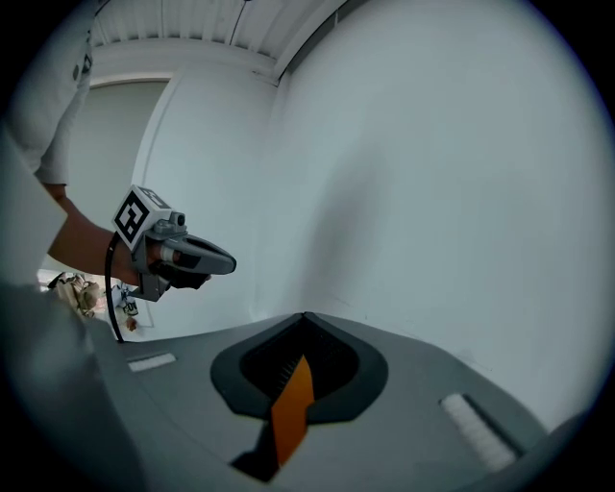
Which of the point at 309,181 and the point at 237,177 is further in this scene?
the point at 237,177

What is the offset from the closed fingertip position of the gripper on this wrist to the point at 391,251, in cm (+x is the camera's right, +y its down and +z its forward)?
(21.6, -3.8, 21.5)

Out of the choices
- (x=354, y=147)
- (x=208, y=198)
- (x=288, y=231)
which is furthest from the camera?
(x=208, y=198)

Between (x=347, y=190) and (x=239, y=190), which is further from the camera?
(x=239, y=190)

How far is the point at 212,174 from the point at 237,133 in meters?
0.42

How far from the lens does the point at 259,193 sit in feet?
3.62

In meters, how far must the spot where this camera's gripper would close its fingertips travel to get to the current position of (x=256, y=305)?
1.17

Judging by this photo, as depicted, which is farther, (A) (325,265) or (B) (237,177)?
(B) (237,177)

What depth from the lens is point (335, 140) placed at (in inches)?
19.10

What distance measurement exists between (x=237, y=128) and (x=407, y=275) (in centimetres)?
146.3

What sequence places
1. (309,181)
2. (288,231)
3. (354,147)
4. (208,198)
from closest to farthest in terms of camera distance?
(354,147) < (309,181) < (288,231) < (208,198)

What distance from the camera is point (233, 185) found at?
100.5 centimetres

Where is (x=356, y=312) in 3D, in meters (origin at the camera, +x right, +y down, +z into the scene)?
(0.152, 0.204, 0.399)

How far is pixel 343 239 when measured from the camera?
1.494 ft

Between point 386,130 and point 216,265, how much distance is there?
0.52 m

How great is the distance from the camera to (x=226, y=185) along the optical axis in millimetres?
977

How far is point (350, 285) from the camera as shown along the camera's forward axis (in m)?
0.42

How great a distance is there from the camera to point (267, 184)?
101.7 cm

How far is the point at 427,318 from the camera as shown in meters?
0.23

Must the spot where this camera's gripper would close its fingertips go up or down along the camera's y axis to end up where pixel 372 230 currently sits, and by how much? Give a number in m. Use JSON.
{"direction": "up", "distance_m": 0.093}

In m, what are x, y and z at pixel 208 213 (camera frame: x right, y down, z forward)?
(-0.717, -0.230, 0.939)

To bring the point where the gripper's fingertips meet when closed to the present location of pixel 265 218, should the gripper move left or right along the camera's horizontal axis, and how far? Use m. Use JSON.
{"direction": "left", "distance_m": 0.277}

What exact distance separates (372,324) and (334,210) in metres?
0.38

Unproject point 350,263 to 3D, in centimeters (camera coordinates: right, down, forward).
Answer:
(13.7, 5.8, 42.9)

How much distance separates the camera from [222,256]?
0.638 feet

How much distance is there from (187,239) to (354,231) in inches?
16.07

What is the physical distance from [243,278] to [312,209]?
0.85m
